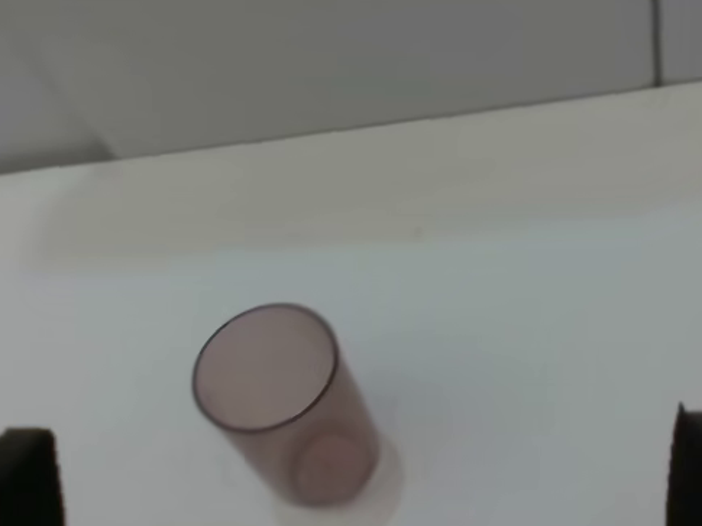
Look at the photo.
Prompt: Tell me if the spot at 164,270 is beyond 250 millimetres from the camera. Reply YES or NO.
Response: YES

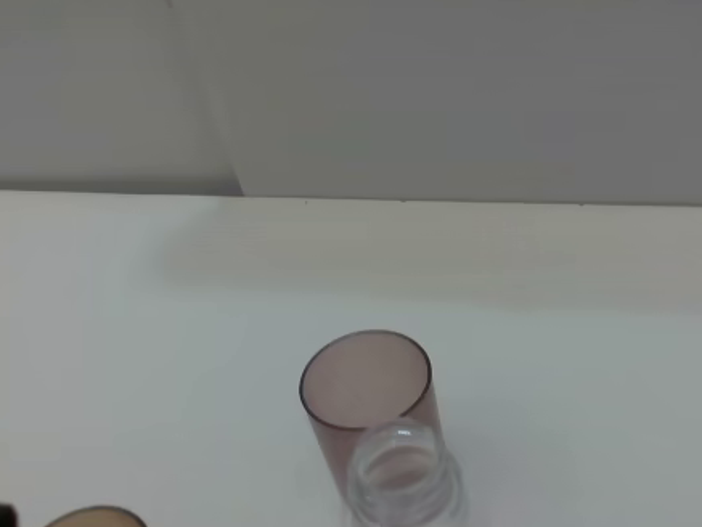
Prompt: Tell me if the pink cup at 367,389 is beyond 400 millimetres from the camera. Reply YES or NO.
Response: YES

